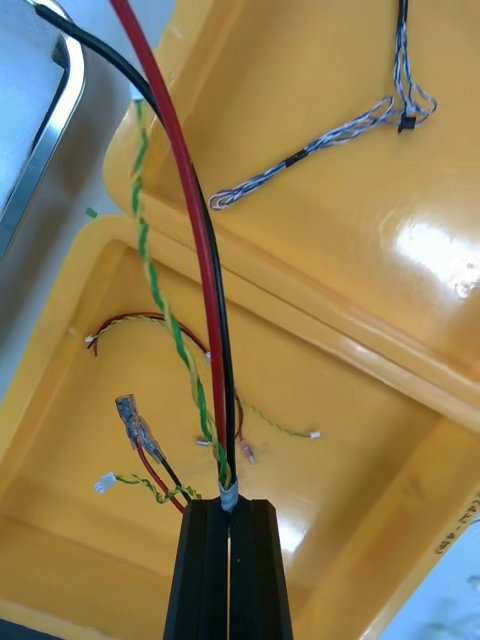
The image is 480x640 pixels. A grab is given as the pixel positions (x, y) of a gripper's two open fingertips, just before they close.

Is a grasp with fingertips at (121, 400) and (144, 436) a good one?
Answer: No

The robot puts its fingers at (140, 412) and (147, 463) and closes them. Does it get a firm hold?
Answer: No

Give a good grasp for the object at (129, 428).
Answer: [[122, 445], [165, 430]]

